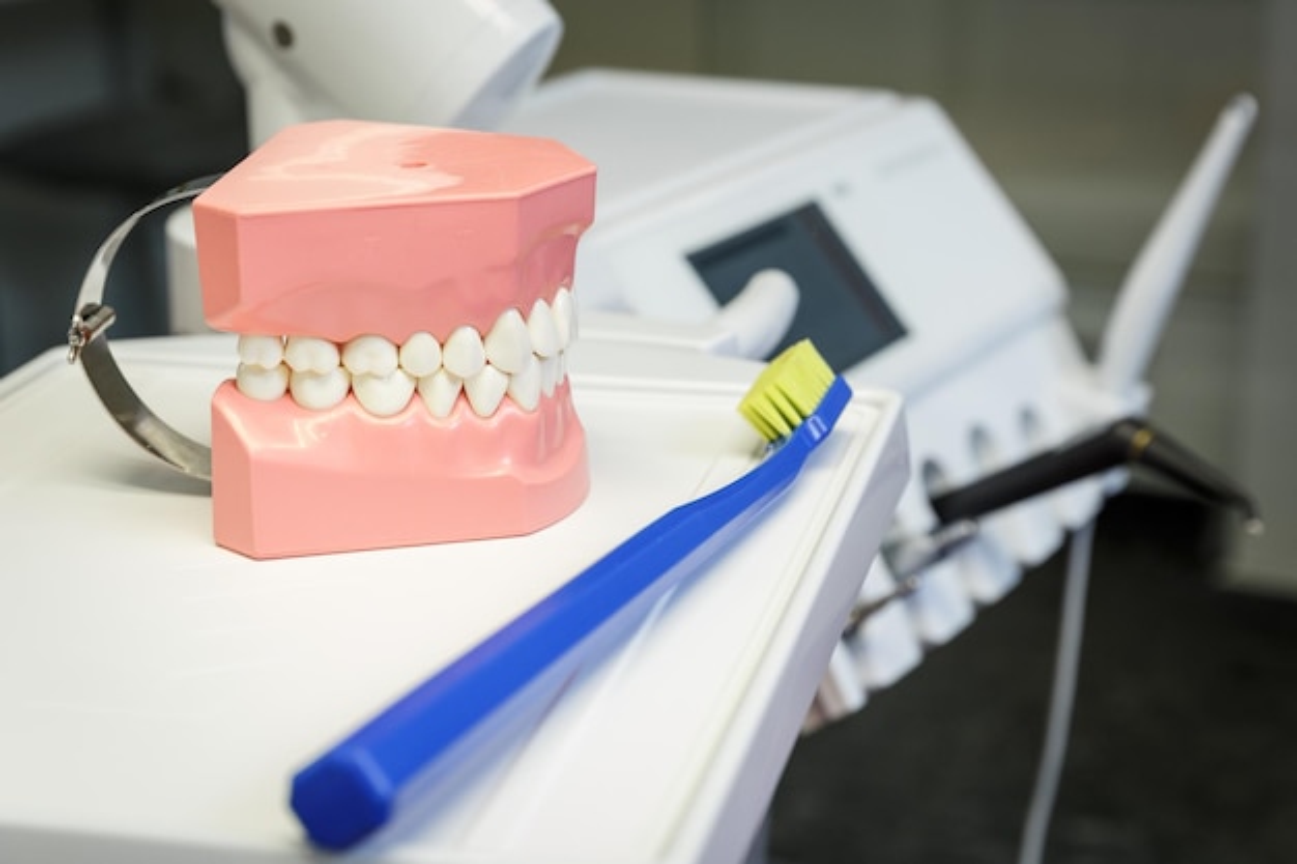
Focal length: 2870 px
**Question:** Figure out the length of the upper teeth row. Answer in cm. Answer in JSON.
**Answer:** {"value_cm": 5.6}

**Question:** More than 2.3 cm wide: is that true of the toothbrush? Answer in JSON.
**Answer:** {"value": false}

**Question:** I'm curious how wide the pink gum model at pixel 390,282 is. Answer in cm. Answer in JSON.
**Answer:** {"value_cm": 6.2}

